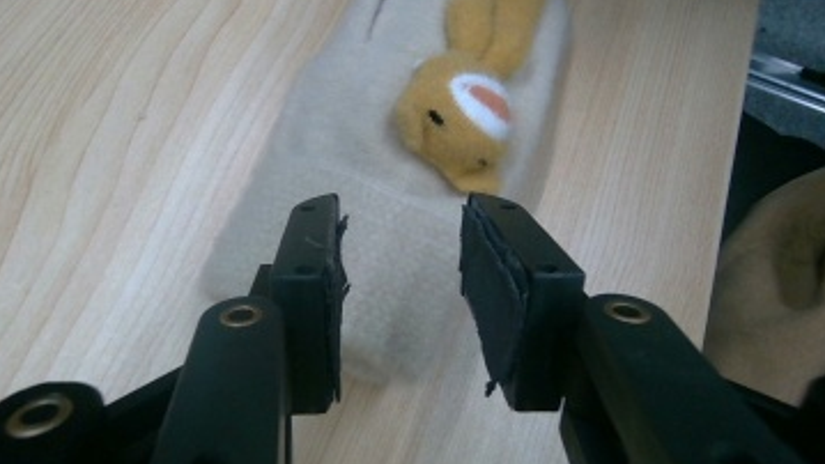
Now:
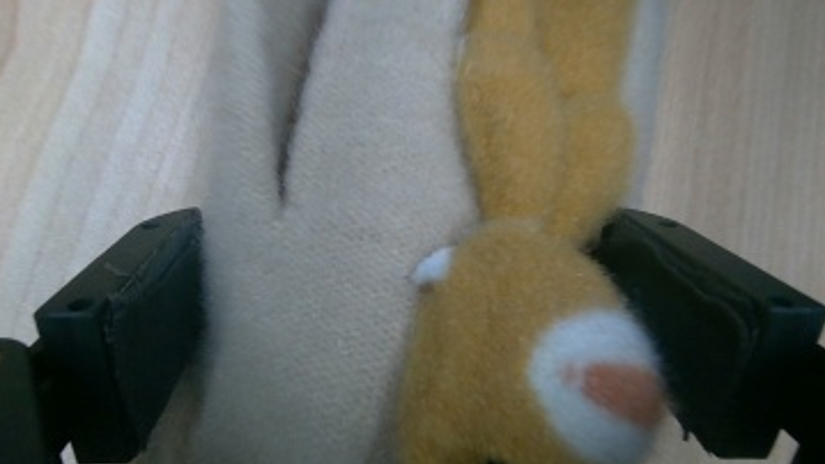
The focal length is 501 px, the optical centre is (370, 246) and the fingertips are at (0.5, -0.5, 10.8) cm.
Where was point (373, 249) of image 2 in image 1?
[400, 55]
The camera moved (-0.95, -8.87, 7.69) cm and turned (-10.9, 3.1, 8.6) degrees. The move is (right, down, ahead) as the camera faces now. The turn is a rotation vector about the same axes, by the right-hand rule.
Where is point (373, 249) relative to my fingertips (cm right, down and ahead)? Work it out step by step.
In image 1: (400, 55)
Lens distortion: small
With the camera's turn undone = (400, 55) rotated by (10.9, -3.1, -8.6) degrees = (335, -64)
Shift in y = -64 - 249 = -313 px
Pixels from centre = -64 - 246 = -310 px
Depth = (focal length · move down - pixels from centre · move ahead) / shift = (501 · (-8.87) - (-310) · 7.69) / (-313) = (-4443.87 - (-2383.9)) / (-313) = -2059.97 / (-313) = 6.6 cm
Right of the camera = (x - centre x) · depth / focal length = (373 - 370) · 6.6 / 501 = 0.0 cm
Down from the camera = (y - centre y) · depth / focal length = (249 - 246) · 6.6 / 501 = 0.0 cm
From the fingertips = (right, down, depth) - fingertips = (0.0, 0.0, 6.6) - (0.5, -0.5, 10.8) = (-0.5, 0.5, -4.2) cm
Between the fingers? maybe
